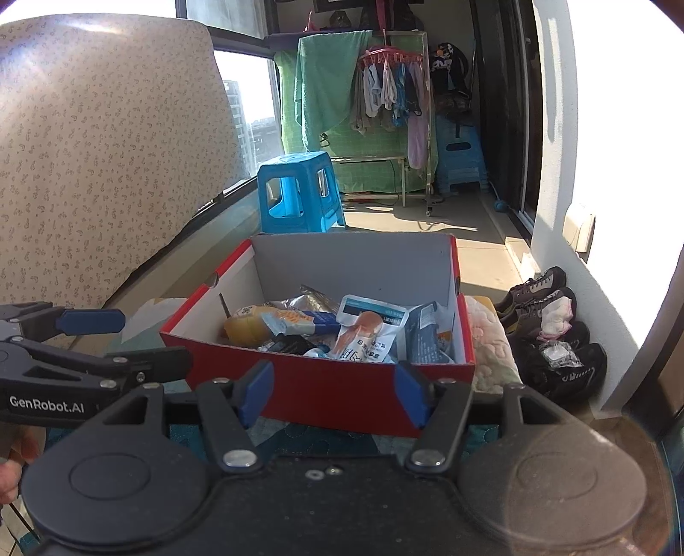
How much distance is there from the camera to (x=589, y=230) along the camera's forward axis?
1.921 ft

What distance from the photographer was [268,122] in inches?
83.67

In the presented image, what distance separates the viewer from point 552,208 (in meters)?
0.830

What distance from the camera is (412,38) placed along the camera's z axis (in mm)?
1368

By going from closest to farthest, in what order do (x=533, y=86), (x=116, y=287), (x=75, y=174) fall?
1. (x=75, y=174)
2. (x=116, y=287)
3. (x=533, y=86)

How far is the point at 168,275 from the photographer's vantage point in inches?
45.95

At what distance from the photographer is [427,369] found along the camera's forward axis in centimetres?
20.8

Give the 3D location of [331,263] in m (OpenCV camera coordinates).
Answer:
(-0.006, -0.039, 0.426)

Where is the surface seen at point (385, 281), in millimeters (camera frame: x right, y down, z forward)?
(66, -14, 420)

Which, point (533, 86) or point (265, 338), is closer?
point (265, 338)

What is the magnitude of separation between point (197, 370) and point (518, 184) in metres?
1.777

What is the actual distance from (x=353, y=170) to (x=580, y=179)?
1.529 meters

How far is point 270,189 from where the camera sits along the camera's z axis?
59.86 inches

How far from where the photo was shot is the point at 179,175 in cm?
102.3

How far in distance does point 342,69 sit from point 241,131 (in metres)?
0.760

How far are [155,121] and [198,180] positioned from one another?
0.322 m

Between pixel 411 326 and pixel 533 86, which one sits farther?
pixel 533 86

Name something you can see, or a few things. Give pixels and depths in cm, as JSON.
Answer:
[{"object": "patterned cloth", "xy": [325, 443], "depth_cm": 27.9}, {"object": "dark blue pouch", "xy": [423, 338], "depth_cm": 29.1}, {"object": "red box", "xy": [325, 396], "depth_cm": 25.4}, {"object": "white sausage pouch", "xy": [363, 334], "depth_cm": 31.3}, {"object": "yellow packet", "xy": [246, 329], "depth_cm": 34.3}]
